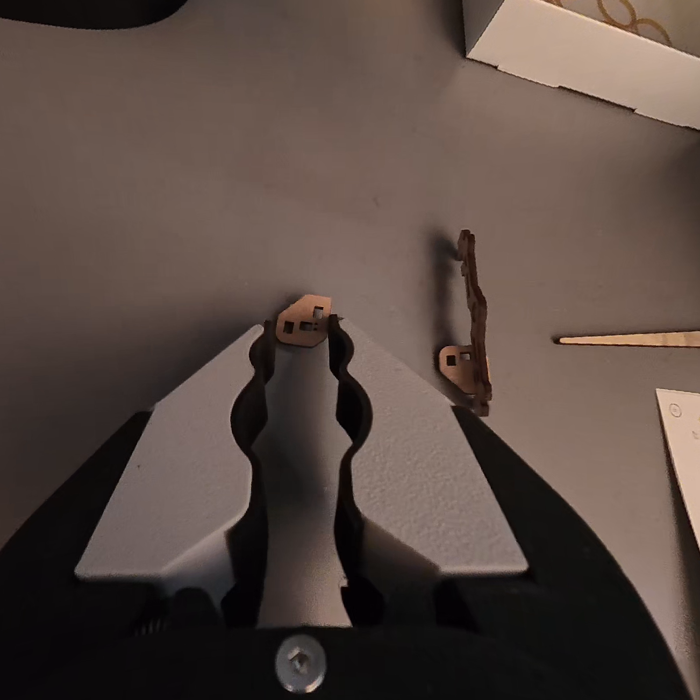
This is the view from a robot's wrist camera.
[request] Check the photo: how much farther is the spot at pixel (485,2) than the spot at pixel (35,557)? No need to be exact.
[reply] 6 in.
